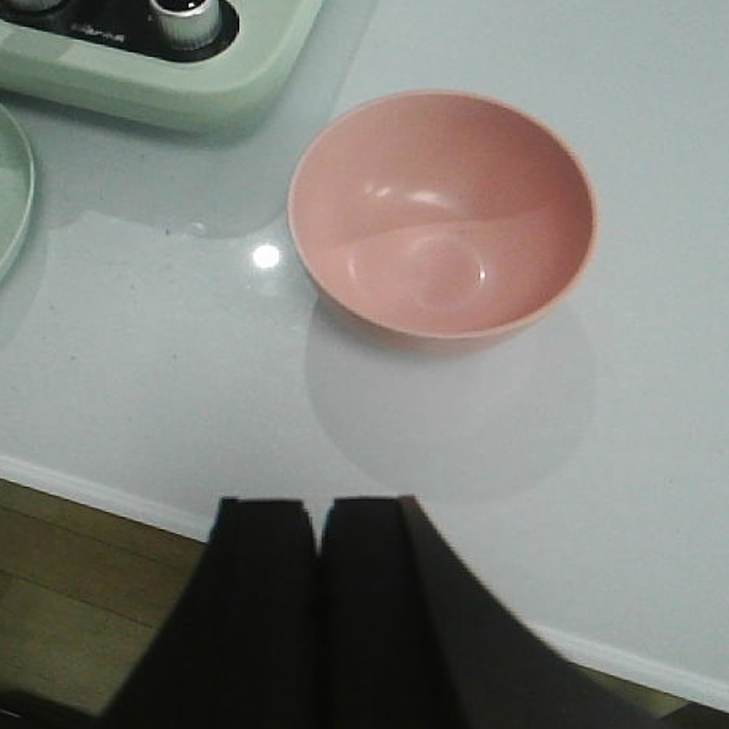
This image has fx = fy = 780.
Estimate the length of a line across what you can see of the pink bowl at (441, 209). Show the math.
True span ≈ 13.0 cm
Edge pixels: (289, 213), (593, 213)
Span in the image = 593 − 289 = 304 px
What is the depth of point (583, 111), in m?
0.440
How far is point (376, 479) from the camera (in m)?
0.345
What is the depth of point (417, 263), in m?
0.384
